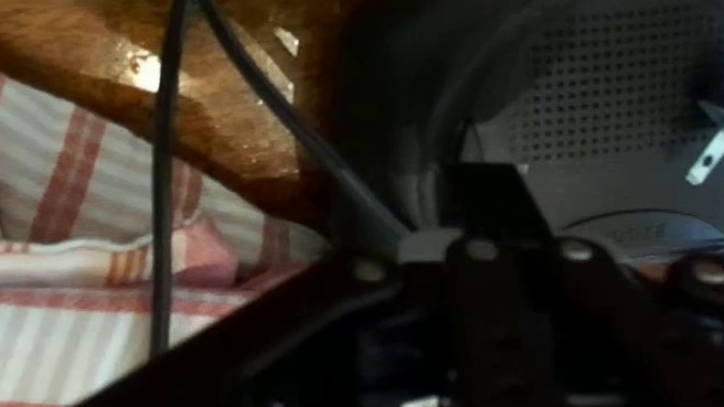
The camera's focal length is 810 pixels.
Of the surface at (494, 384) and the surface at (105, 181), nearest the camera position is the surface at (494, 384).
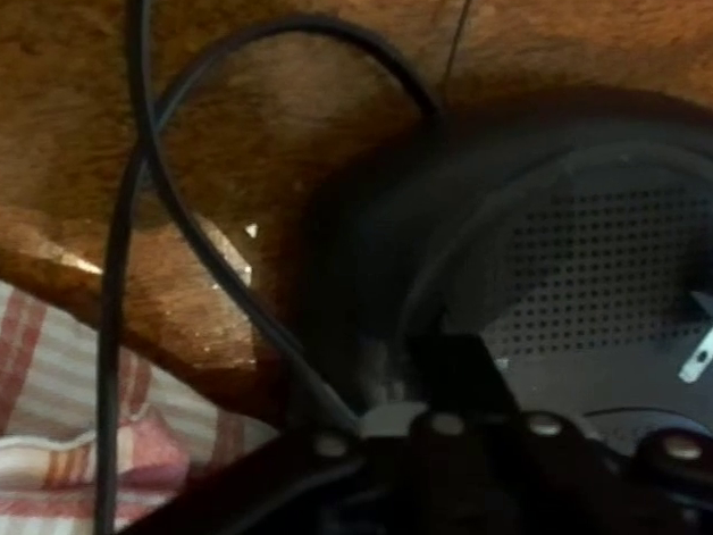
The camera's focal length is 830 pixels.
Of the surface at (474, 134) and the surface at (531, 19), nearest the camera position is the surface at (474, 134).
